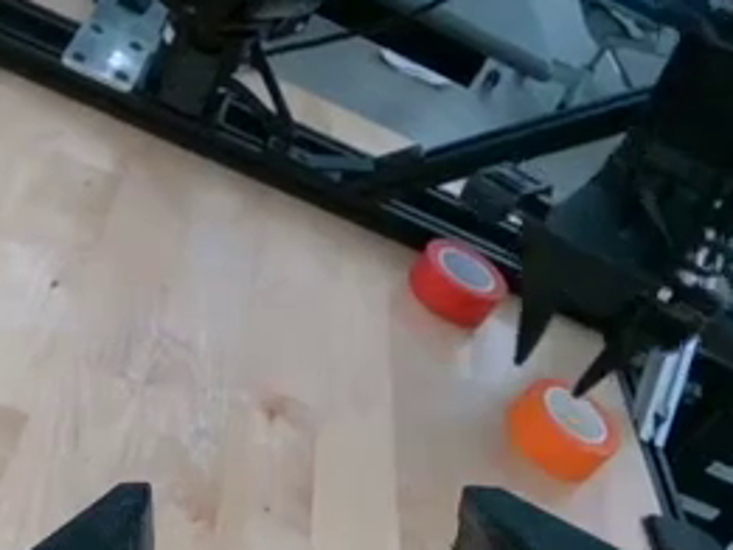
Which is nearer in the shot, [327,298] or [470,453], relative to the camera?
[470,453]

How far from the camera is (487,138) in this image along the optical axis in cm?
63.5

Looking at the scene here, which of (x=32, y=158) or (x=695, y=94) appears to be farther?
(x=32, y=158)

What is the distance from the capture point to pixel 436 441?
51.8 cm

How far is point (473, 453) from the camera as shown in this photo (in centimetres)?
52.7

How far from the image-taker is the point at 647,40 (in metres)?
3.74

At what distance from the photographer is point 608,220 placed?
18.68 inches

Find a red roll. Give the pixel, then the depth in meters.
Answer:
[459,284], 0.616 meters

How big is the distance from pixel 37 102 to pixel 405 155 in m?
0.25

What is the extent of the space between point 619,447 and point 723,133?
22.4 centimetres

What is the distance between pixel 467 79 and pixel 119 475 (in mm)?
675

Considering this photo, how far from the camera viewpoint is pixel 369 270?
62.2 cm

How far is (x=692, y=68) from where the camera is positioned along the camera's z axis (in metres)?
0.47

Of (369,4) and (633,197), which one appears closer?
(633,197)

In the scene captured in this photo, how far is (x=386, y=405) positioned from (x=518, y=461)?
0.09 meters

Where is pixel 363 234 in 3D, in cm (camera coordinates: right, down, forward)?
(-0.4, -2.8, 65.5)

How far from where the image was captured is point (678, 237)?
0.48 m

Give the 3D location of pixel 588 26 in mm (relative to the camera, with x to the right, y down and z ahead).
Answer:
(848, -967, 3862)
